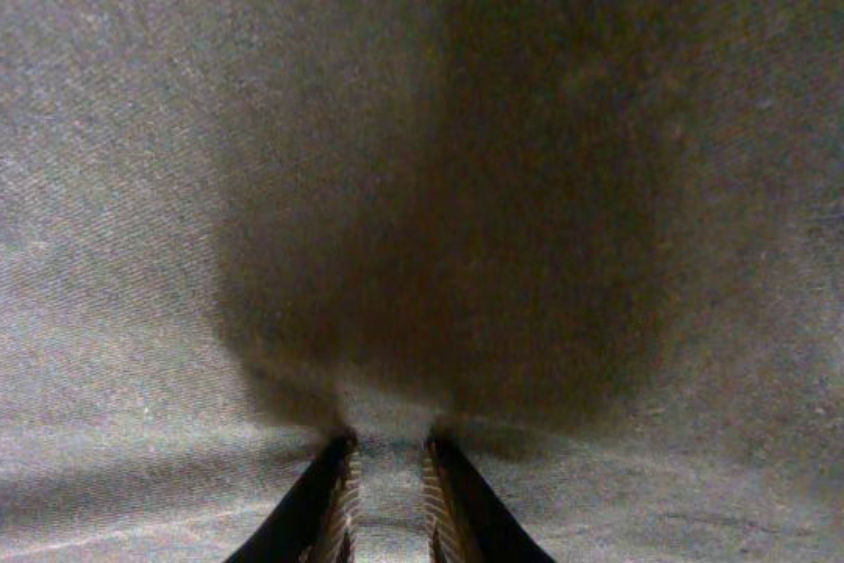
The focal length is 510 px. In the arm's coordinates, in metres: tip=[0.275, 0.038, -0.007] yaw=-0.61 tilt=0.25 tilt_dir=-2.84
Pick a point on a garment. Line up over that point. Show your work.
Garment: at (277, 218)
Where the gripper would land: (391, 449)
Error right in the picture ~ -0.017 m
Error up in the picture ~ 0.048 m
Picture right, in the arm's axes = (cos(yaw), sin(yaw)) = (cos(-0.61), sin(-0.61)) = (0.820, -0.573)
Picture up, in the arm's axes = (-sin(yaw), cos(yaw)) = (0.573, 0.820)
Move = error right * picture right + error up * picture up = -0.017 * (0.820, -0.573) + 0.048 * (0.573, 0.820) = (0.014, 0.049) m
Goal = tip + move = (0.275, 0.038) + (0.014, 0.049) = (0.289, 0.087) m
Distance to move = sqrt(0.014**2 + 0.049**2) = 0.051 m
Lined up to begin with (within 0.02 m)? 0.051 >= 0.02, so no
